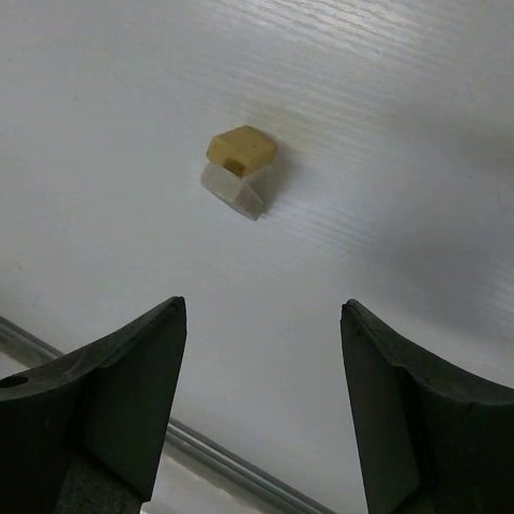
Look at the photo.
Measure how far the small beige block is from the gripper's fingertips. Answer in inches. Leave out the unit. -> 3.4
